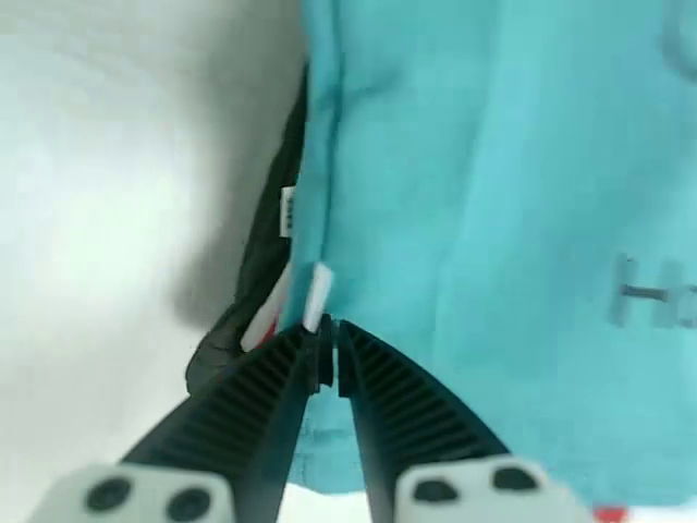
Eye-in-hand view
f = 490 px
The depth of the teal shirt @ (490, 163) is 157 millimetres.
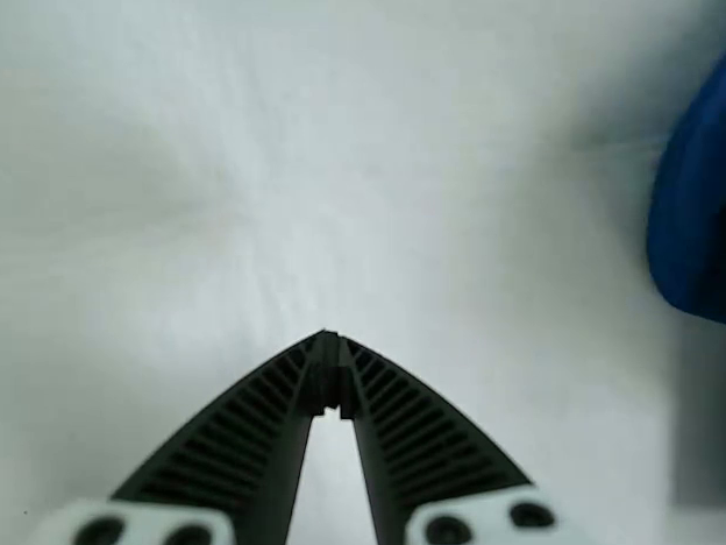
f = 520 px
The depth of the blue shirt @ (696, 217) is 163 millimetres.
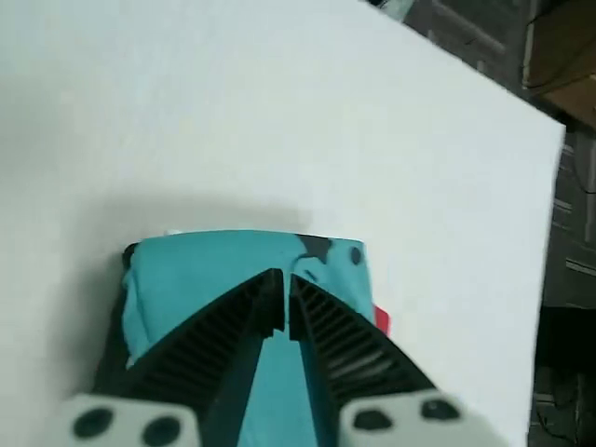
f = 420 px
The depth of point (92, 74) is 242 millimetres.
